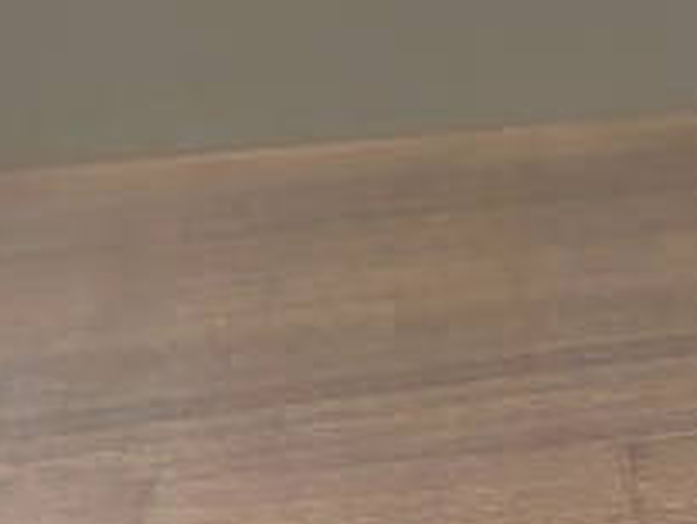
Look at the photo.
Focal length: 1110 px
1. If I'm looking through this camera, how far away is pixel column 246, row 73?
Roughly 60.9 centimeters.
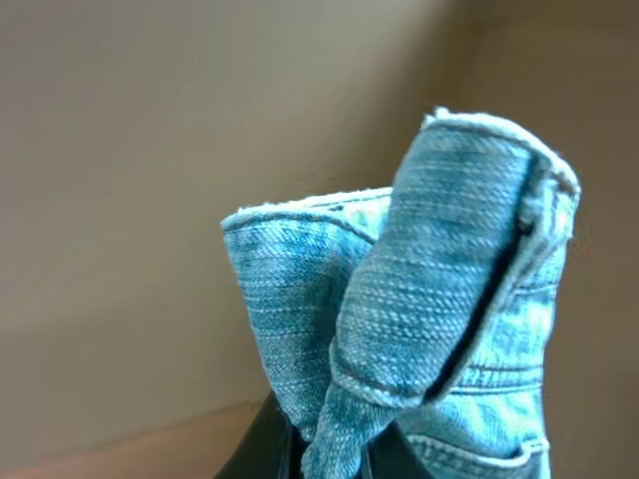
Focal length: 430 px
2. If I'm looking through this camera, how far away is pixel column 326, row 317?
Roughly 8.0 centimeters.
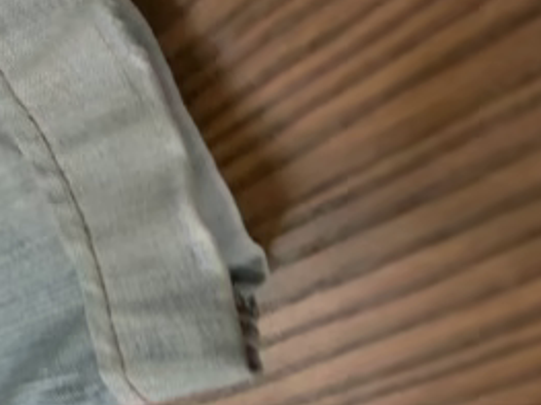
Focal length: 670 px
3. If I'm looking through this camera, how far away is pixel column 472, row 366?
Roughly 13.8 centimeters.
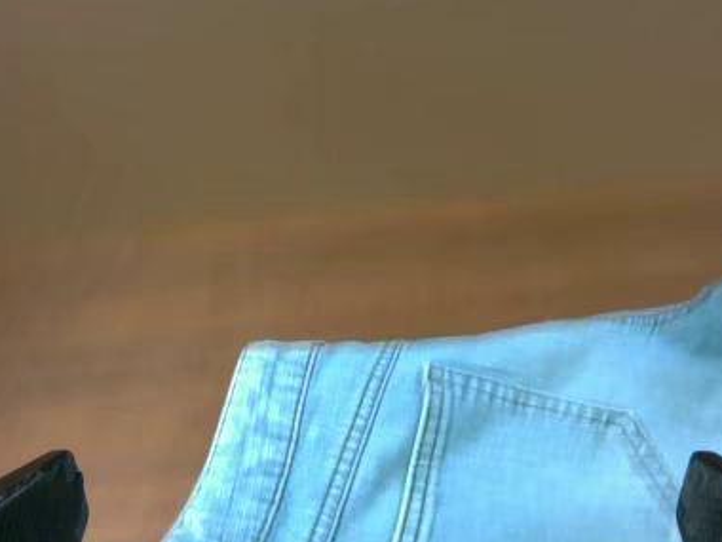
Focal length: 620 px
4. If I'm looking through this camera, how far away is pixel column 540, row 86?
Roughly 56.8 centimeters.
